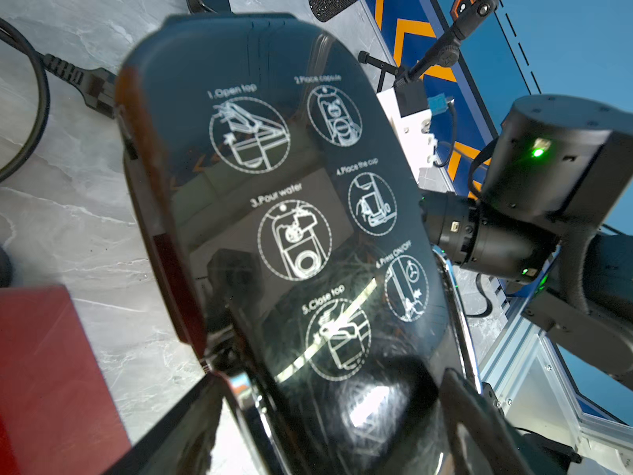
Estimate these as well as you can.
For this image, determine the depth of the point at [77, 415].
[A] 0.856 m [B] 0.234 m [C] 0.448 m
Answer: B
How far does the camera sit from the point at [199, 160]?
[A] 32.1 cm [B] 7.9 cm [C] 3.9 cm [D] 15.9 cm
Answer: B
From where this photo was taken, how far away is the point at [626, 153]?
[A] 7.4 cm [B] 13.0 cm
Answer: B
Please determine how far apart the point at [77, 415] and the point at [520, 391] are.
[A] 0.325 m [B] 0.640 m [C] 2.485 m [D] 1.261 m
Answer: B
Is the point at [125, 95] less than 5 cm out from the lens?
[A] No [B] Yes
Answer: A
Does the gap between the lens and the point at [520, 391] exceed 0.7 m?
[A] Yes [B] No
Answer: B
